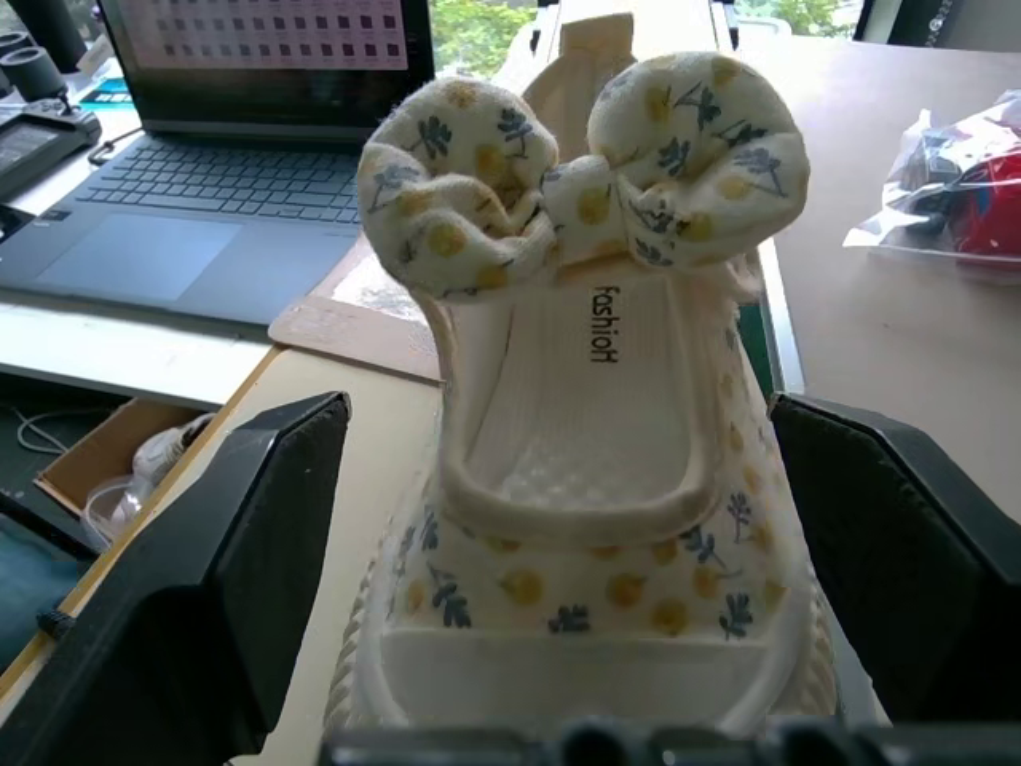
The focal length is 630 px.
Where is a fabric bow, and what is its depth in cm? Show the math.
Location: (693, 174)
Edges: (359, 202), (802, 144)
Span in the image = √((802 − 359)² + (202 − 144)²) = 447 px
Actual span ≈ 6.4 cm
Depth = focal length × actual span ÷ span in the image = 630 × 6.4 ÷ 447 = 9.0 cm
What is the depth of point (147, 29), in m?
0.507
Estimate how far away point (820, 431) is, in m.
0.091
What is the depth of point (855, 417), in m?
0.086
